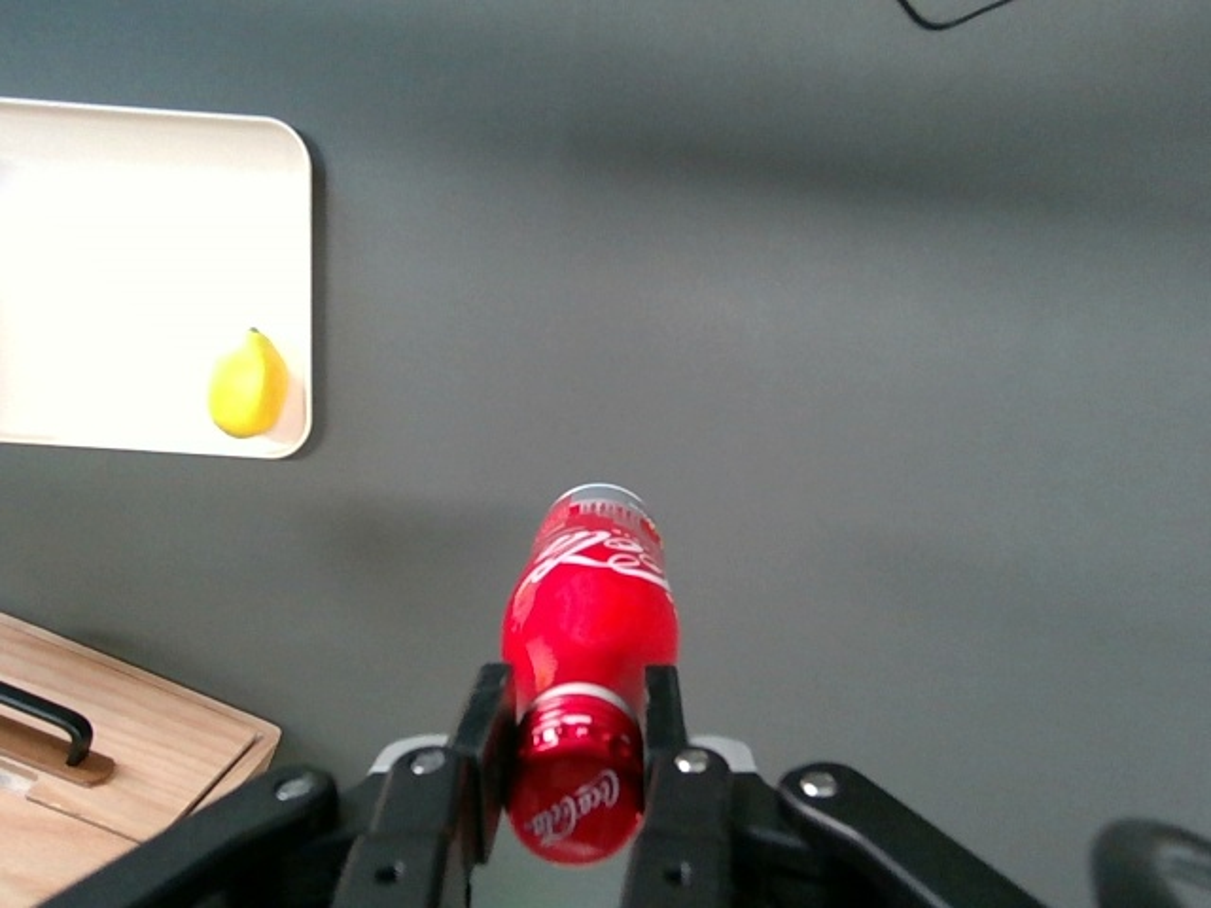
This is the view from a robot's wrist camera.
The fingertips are 46.1 cm off the work surface.
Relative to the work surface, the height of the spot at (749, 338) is 0.0 cm.
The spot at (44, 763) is 13.0 cm above the work surface.
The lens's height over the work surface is 60.6 cm.
